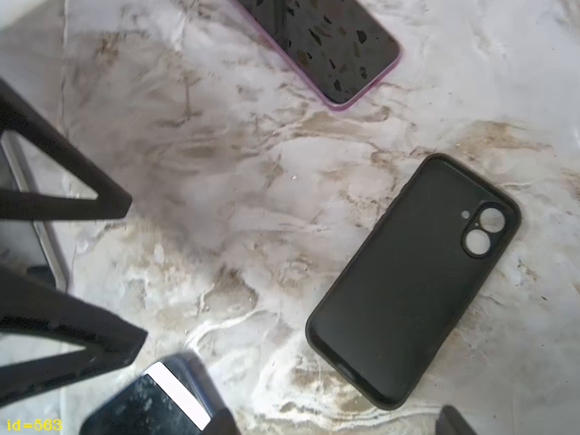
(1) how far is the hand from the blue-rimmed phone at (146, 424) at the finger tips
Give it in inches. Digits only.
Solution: 6.7
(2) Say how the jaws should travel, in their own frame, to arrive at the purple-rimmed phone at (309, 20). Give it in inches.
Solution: left 0.7 / up 3.9 / forward 9.5
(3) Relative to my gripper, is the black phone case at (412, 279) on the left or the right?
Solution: right
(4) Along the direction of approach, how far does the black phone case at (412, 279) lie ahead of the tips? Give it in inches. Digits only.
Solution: 5.1
